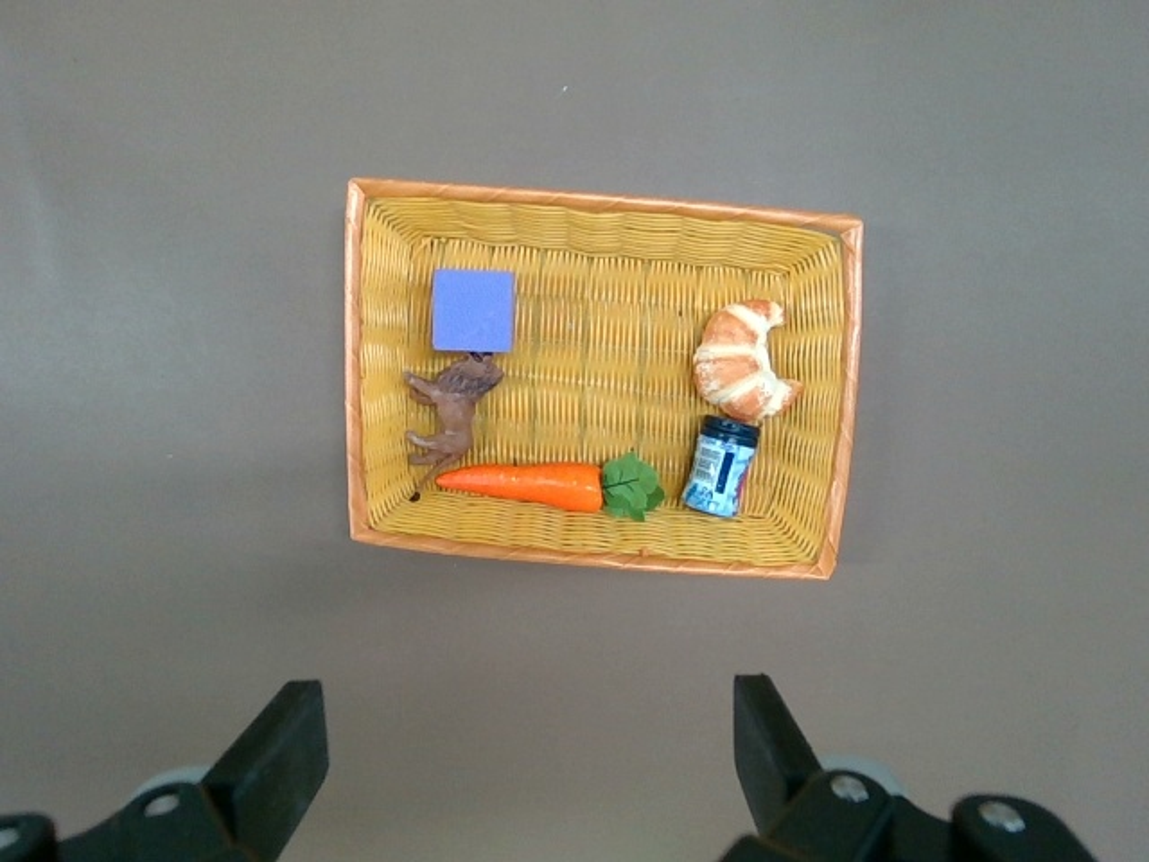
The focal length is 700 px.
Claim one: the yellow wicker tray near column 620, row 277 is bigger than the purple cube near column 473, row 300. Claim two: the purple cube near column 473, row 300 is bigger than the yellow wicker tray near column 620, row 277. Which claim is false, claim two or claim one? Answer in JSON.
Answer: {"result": "claim two"}
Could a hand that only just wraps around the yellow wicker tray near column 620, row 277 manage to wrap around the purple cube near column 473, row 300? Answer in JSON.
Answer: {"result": "yes"}
